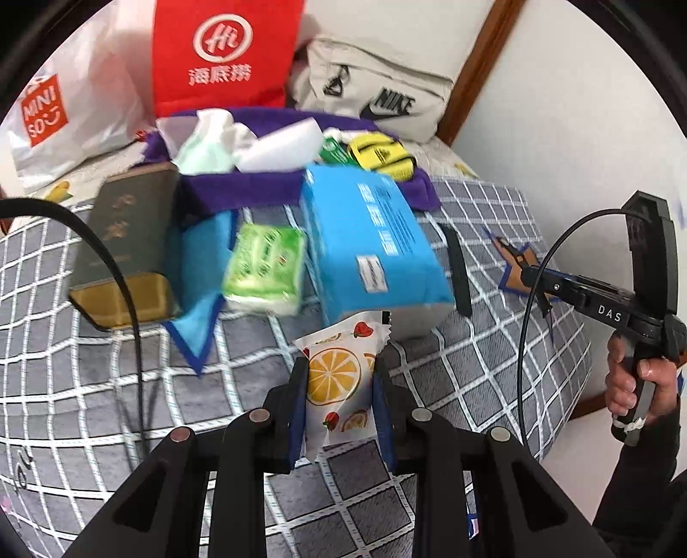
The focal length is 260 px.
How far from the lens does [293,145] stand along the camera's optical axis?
0.210 m

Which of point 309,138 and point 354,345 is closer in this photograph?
point 354,345

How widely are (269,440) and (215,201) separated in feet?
0.723

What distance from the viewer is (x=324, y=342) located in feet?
0.392

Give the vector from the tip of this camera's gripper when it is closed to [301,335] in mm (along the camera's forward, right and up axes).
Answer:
(57, -26, 8)

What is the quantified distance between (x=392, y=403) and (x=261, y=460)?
4.6 centimetres

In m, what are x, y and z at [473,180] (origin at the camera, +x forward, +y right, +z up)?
(0.386, 0.236, 0.205)

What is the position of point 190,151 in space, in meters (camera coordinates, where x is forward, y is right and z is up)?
(0.215, -0.157, 0.156)

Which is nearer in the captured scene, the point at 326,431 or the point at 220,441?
the point at 220,441

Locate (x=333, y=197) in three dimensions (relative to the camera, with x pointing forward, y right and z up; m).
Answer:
(0.195, -0.004, 0.078)

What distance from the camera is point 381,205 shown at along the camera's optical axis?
0.200m

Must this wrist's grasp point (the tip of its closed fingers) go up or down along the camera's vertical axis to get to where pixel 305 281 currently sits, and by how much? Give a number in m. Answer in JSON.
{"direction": "up", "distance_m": 0.048}

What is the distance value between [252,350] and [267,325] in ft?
0.076

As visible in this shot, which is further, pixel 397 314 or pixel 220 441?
pixel 397 314

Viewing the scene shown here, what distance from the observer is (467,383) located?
0.203 metres

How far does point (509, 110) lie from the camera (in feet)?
1.454

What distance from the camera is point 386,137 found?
0.322 m

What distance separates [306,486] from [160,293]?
15.2 centimetres

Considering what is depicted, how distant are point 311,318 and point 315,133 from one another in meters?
0.178

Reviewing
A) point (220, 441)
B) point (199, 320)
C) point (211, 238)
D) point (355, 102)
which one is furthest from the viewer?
point (355, 102)

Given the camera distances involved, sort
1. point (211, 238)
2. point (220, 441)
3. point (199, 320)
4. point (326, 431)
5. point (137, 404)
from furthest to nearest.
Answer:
1. point (211, 238)
2. point (199, 320)
3. point (137, 404)
4. point (326, 431)
5. point (220, 441)

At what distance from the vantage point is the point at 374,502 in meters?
0.137

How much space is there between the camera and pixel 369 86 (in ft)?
1.110

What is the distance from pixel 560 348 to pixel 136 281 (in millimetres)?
465

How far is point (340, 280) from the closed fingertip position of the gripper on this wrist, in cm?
5.2

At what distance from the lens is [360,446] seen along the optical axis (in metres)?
0.157

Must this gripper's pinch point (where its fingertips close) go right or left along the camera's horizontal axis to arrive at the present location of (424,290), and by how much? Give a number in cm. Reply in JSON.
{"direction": "right", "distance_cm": 5.6}
